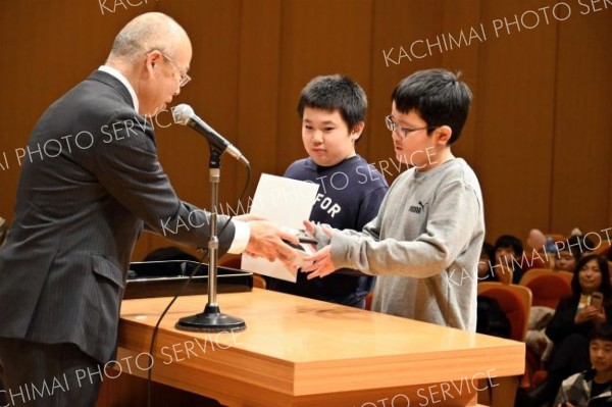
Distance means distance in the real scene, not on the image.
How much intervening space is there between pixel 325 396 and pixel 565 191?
14.1 meters

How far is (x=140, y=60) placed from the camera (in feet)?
15.0

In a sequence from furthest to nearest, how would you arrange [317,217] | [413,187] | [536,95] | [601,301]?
[536,95] → [601,301] → [317,217] → [413,187]

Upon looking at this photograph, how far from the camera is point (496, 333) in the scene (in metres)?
8.79

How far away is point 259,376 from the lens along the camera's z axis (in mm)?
3684

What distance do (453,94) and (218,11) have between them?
926cm

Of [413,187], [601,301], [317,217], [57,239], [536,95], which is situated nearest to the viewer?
[57,239]

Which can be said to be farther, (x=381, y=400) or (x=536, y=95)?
(x=536, y=95)

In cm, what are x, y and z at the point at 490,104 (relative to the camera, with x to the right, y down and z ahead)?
(177, -95, 1706)

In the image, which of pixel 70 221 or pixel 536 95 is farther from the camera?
pixel 536 95

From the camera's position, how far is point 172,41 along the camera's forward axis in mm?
4606

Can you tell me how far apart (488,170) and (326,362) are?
13.7 meters

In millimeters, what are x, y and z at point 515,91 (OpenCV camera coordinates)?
(2029, -1086, 17181)

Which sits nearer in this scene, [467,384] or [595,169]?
[467,384]

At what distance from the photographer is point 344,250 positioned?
4800 millimetres

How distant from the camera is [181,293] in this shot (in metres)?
5.28

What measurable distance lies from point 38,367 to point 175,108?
71 centimetres

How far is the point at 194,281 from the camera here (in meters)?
5.36

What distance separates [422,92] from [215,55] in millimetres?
9363

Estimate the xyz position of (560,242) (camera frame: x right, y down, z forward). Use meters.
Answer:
(2.14, 0.33, 14.89)

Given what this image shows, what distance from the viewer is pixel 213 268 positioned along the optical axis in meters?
4.42

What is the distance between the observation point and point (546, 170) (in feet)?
57.5

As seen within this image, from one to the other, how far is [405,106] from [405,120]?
43 mm
